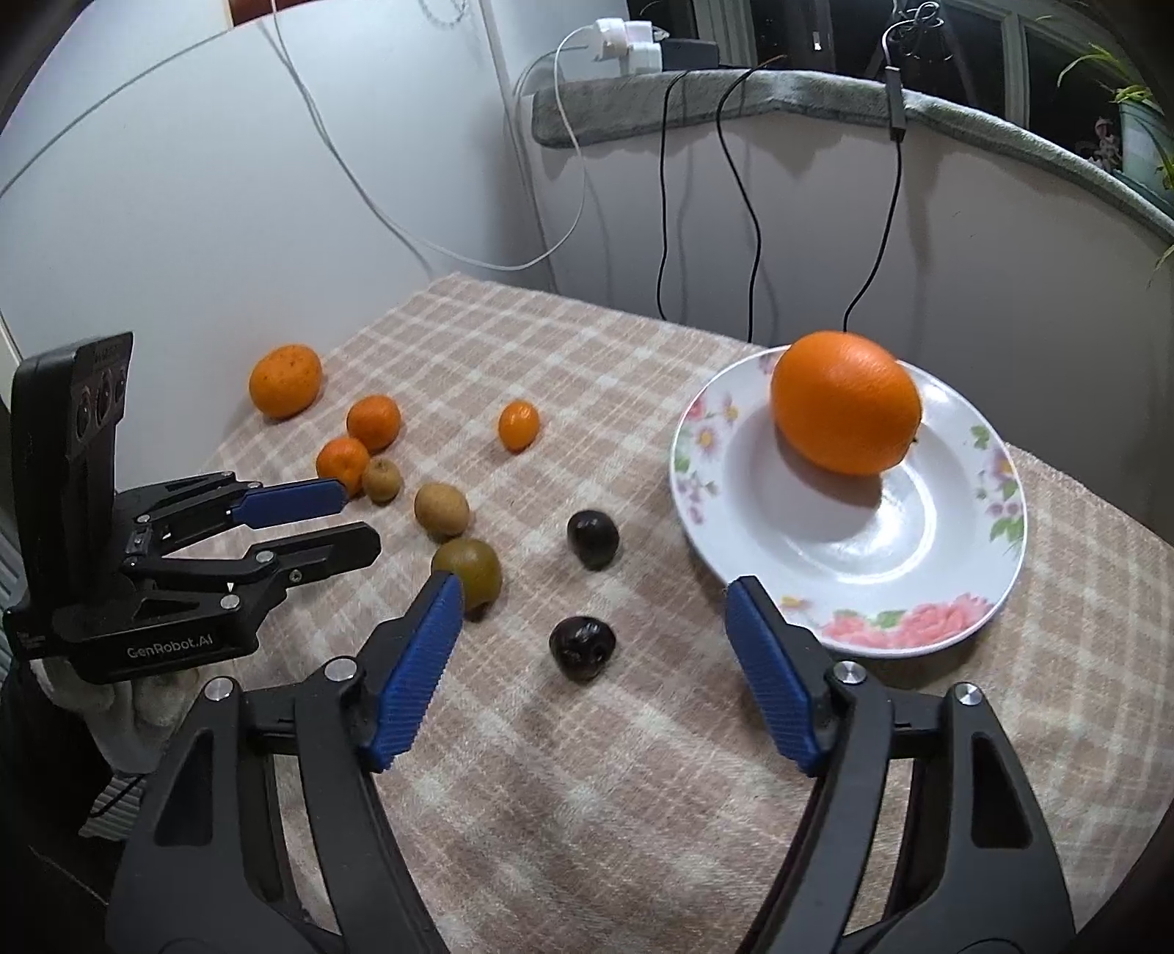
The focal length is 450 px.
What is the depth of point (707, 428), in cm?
20.9
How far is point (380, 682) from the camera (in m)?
0.069
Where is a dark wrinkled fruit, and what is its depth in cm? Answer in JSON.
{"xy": [580, 641], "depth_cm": 15.8}
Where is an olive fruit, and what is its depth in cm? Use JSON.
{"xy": [467, 558], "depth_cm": 18.2}
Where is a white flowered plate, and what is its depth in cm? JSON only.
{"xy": [894, 564], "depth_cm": 16.3}
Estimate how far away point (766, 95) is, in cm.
27.1
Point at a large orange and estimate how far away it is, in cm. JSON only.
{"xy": [845, 402], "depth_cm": 16.8}
